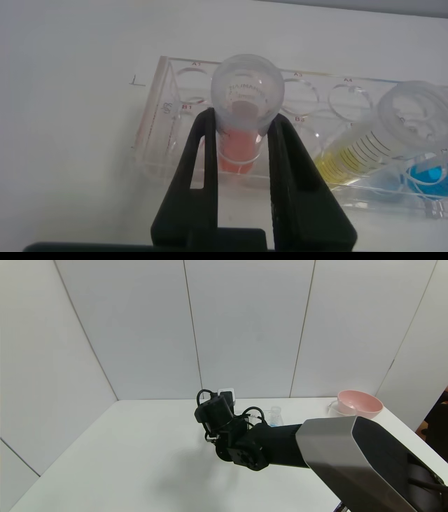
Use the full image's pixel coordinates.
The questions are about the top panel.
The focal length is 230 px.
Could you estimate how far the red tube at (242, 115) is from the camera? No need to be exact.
103 mm
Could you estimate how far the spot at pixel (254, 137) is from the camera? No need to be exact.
115 mm
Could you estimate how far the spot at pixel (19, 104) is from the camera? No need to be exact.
235 mm
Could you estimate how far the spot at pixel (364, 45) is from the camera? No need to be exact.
280 mm
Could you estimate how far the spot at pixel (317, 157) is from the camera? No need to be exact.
188 mm
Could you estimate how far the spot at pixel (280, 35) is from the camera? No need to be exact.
285 mm
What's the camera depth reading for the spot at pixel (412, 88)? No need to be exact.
104 mm
